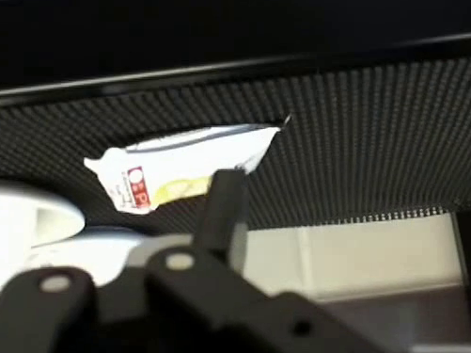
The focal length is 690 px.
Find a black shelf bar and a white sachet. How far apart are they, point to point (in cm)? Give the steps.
Black shelf bar: at (294, 17), depth ~ 28.9 cm
White sachet: at (191, 157), depth ~ 33.2 cm
Offset in the image plane ~ 7.9 cm
Depth offset = 33.2 - 28.9 = 4.3 cm
Total distance = sqrt(offset in the image plane**2 + depth offset**2) = sqrt(7.9**2 + 4.3**2) = 9.0 cm
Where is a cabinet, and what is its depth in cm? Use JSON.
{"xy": [369, 130], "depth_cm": 37.1}
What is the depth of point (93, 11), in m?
0.293
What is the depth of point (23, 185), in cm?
38.3
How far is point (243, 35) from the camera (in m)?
0.288
